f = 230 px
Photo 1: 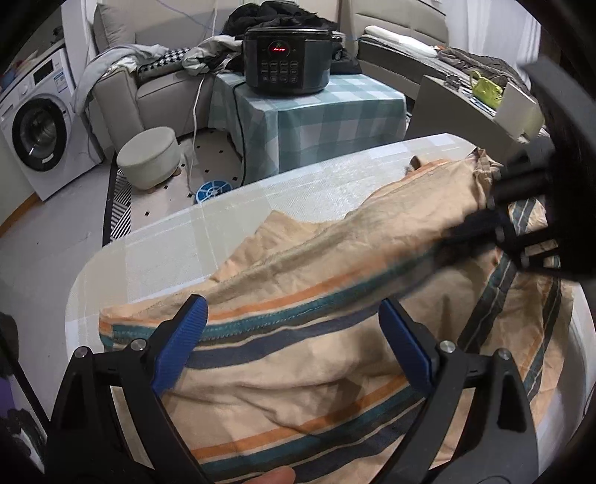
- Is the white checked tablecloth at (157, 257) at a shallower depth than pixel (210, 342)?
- Nope.
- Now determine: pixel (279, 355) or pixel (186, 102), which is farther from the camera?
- Pixel (186, 102).
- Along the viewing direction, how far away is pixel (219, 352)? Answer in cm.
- Around 13.8 centimetres.
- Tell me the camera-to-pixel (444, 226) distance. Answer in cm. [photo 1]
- Around 20.5 centimetres.
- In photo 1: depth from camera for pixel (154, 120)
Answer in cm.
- Around 100.7 centimetres.
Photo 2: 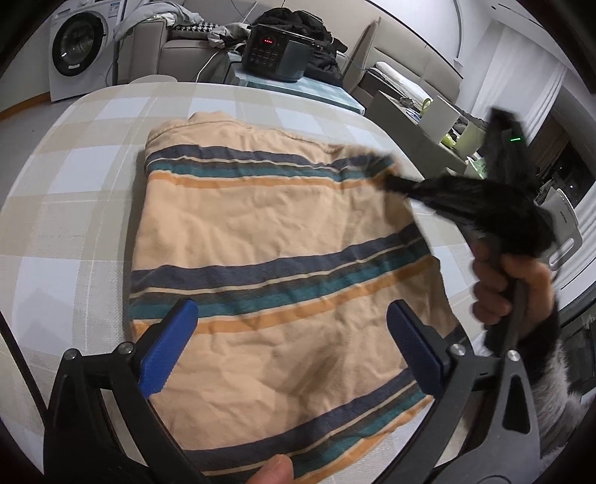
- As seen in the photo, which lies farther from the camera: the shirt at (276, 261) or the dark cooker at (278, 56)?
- The dark cooker.
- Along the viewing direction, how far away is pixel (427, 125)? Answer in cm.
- Around 61.3 centimetres.
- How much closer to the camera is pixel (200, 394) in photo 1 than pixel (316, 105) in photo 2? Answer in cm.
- 35.6 centimetres.
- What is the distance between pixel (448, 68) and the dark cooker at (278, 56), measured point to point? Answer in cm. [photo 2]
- Around 344.6 centimetres.
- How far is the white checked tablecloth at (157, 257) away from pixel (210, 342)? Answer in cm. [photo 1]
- Around 11.4 centimetres.
